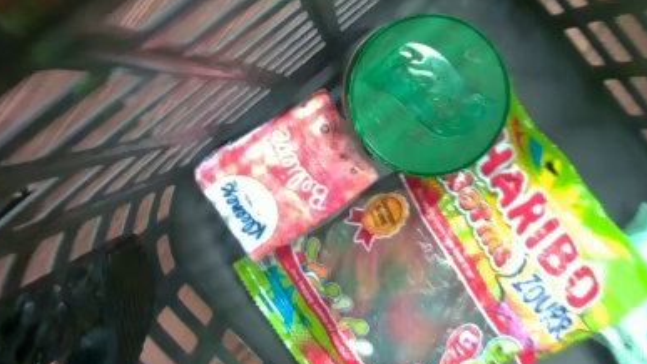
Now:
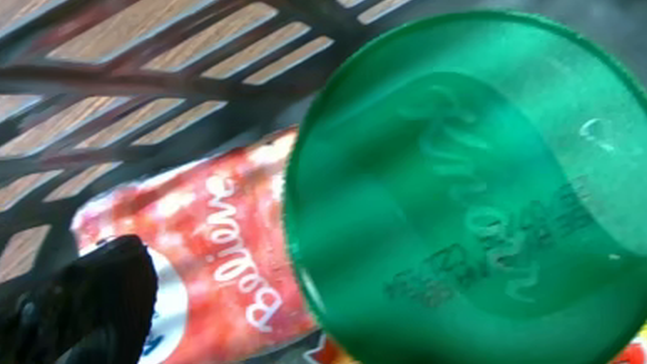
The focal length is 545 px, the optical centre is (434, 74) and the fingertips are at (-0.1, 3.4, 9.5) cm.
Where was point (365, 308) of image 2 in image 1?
[393, 147]
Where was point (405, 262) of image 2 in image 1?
[405, 124]
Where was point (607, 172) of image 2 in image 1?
[477, 70]
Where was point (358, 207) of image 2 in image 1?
[380, 105]
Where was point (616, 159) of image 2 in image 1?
[480, 64]
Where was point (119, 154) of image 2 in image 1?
[211, 131]
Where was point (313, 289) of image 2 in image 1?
[371, 143]
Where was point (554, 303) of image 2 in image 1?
[466, 127]
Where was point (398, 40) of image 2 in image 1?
[385, 33]
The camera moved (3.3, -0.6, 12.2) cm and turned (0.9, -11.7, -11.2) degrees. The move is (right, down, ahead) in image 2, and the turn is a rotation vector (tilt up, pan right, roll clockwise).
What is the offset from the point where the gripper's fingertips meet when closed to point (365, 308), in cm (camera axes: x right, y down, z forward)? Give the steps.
Same point in image 1: (393, 147)
Lens distortion: small
With the camera's turn undone = (393, 147) rotated by (-0.9, 11.7, 11.2) degrees = (490, 157)
Parallax in y = 157 - 308 = -151 px
Pixels from centre = 157 - 74 = 83 px
Depth = (focal length * move down - pixels from centre * move ahead) / parallax = (545 * (-0.6) - 83 * 12.2) / (-151) = (-327 - 1012.6) / (-151) = -1339.6 / (-151) = 8.9 cm
Right of the camera = (x - centre x) * depth / focal length = (365 - 434) * 8.9 / 545 = -1.1 cm
Down from the camera = (y - centre y) * depth / focal length = (308 - 74) * 8.9 / 545 = 3.8 cm
Offset = (right, down, depth) - fingertips = (-1.1, 3.8, 8.9) - (-0.1, 3.4, 9.5) = (-1.0, 0.4, -0.6) cm
Between the fingers? yes
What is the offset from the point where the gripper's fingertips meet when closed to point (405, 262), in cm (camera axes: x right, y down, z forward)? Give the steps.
Same point in image 1: (405, 124)
Lens distortion: small
With the camera's turn undone = (405, 124) rotated by (-0.9, 11.7, 11.2) degrees = (506, 137)
Parallax in y = 137 - 262 = -125 px
Pixels from centre = 137 - 74 = 63 px
Depth = (focal length * move down - pixels from centre * move ahead) / parallax = (545 * (-0.6) - 63 * 12.2) / (-125) = (-327 - 768.6) / (-125) = -1095.6 / (-125) = 8.8 cm
Right of the camera = (x - centre x) * depth / focal length = (405 - 434) * 8.8 / 545 = -0.5 cm
Down from the camera = (y - centre y) * depth / focal length = (262 - 74) * 8.8 / 545 = 3.0 cm
Offset = (right, down, depth) - fingertips = (-0.5, 3.0, 8.8) - (-0.1, 3.4, 9.5) = (-0.4, -0.4, -0.7) cm
Between the fingers? yes
